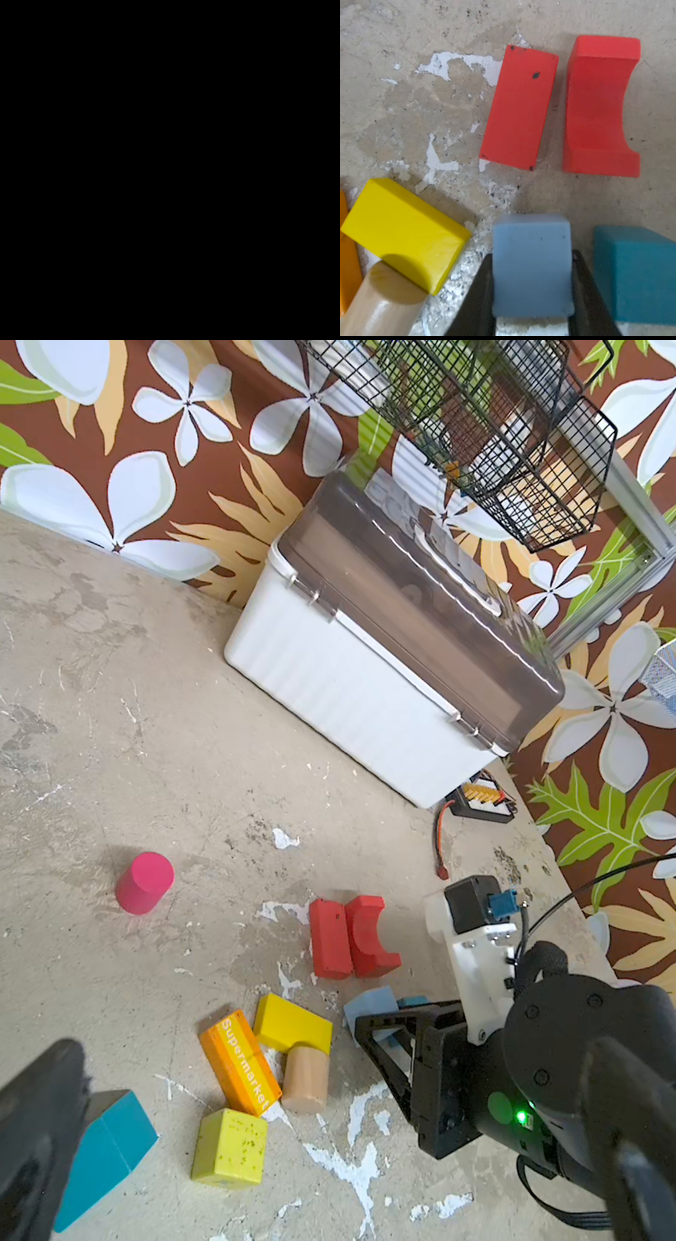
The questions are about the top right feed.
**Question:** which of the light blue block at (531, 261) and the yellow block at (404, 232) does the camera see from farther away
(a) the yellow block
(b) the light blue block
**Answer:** a

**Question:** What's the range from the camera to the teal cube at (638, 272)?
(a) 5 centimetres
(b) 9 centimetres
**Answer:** b

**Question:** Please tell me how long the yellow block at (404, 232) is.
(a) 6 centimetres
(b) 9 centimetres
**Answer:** a

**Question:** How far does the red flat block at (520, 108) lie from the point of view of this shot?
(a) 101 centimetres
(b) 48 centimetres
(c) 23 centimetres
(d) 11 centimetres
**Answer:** d

